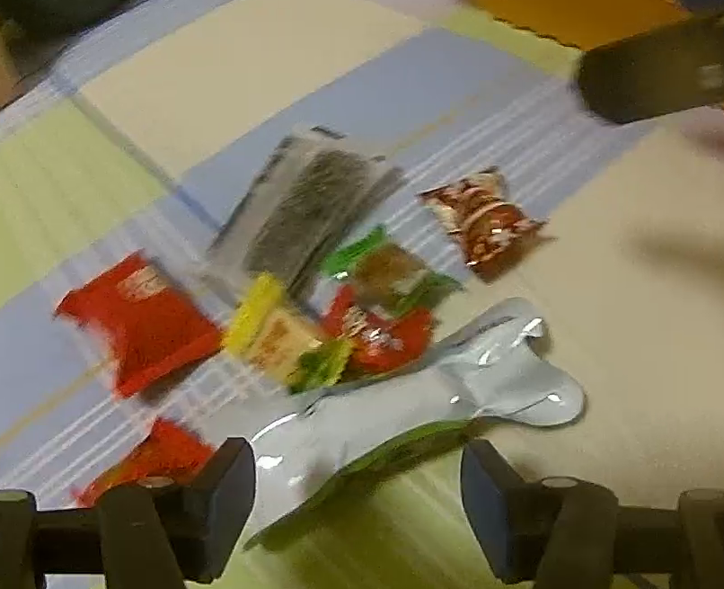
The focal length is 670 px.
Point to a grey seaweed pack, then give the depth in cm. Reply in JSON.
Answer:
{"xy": [303, 211], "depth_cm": 25.4}

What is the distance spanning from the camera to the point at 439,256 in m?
0.252

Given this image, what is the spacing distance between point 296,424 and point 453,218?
0.102 meters

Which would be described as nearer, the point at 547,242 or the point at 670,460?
the point at 670,460

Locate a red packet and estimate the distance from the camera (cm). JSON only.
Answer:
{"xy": [136, 324], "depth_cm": 23.5}

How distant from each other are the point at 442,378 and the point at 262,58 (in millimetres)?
250

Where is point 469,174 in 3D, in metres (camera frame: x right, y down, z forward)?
(0.045, -0.050, 0.278)

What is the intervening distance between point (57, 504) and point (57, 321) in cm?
8.8

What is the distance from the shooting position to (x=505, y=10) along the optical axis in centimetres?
33.8

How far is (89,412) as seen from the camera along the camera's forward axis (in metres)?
0.234

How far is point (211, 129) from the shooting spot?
0.334 meters

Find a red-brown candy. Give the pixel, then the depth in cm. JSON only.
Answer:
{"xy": [487, 220], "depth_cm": 24.0}

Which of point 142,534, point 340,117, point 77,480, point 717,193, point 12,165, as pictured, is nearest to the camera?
point 142,534

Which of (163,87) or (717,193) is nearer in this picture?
(717,193)

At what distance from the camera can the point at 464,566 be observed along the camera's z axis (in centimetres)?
17.8

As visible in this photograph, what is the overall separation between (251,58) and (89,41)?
15.0 cm

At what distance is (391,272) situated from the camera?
236mm

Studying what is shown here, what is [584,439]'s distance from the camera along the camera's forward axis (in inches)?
7.71

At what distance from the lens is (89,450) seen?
8.76 inches

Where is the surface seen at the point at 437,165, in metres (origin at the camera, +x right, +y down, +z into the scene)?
(0.032, -0.056, 0.285)

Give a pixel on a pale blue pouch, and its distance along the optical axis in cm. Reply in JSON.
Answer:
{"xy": [424, 405], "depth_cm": 19.2}
